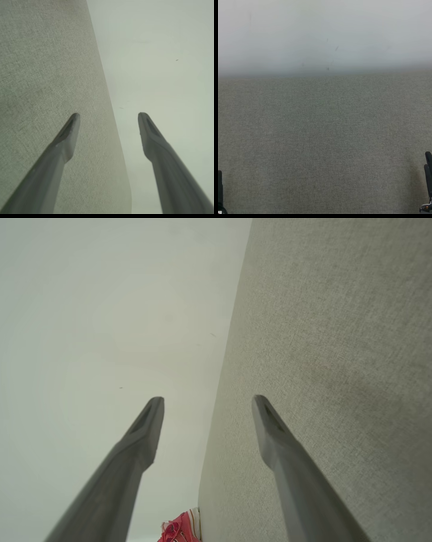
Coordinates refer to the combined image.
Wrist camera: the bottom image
I want to know how far the point at 169,357 is from the camera. Answer in inches. Answer in a sentence.
In this image, the depth of the point at 169,357 is roughly 26.0 inches.
Checking: how far is the garment located at 180,528 from my camera right now? Answer in inches. Answer in a sentence.
The garment located at 180,528 lies at roughly 22.5 inches from the camera.
Of the two, the point at 294,377 and the point at 78,461, which is closest to the camera? Answer in a sentence.
In the comparison between the point at 294,377 and the point at 78,461, the closer to the camera is the point at 294,377.
farther from camera: the point at 168,371 or the point at 415,343? Answer in a sentence.
Checking the point at 168,371 against the point at 415,343, the farther from the camera turns out to be the point at 168,371.
How far into the scene is the point at 171,497, counting from the camera? Answer in inches. Answer in a sentence.
The camera sees the point at 171,497 at a depth of 39.6 inches.
Looking at this photo, what's the depth of the point at 267,519? Answer in inches. Answer in a sentence.
Measured from the camera, the point at 267,519 is 8.8 inches away.
